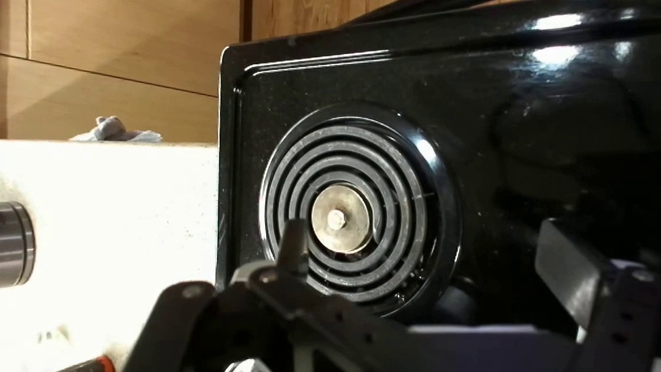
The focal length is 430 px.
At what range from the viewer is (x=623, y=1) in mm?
243

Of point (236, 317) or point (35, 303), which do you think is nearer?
point (236, 317)

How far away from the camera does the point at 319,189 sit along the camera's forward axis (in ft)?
1.14

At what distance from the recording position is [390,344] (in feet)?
0.27

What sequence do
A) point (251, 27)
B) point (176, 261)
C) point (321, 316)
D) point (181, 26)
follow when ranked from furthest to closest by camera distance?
point (251, 27) → point (181, 26) → point (176, 261) → point (321, 316)

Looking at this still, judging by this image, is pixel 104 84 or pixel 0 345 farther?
pixel 104 84

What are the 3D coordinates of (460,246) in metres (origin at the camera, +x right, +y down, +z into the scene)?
(0.091, 0.043, 0.298)

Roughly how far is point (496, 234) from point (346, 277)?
0.12 m

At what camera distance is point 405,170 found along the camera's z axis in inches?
12.10

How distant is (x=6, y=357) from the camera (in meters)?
0.63

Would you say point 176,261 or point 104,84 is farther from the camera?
point 104,84

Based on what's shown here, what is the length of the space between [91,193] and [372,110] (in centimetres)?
52.3

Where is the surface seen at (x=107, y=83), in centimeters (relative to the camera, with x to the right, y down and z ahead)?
(-57.5, -26.4, 113.8)

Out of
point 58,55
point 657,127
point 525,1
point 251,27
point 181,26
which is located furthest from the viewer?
point 251,27

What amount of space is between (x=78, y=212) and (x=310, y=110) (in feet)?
1.66

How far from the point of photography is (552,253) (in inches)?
5.80

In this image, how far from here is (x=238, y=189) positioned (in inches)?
16.20

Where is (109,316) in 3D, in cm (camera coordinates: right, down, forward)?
(-32.7, 19.3, 64.2)

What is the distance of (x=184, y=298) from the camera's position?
0.10 metres

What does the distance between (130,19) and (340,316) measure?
128.4cm

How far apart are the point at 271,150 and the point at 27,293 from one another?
0.68m

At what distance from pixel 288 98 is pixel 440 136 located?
0.14 m

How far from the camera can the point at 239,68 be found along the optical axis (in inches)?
15.84
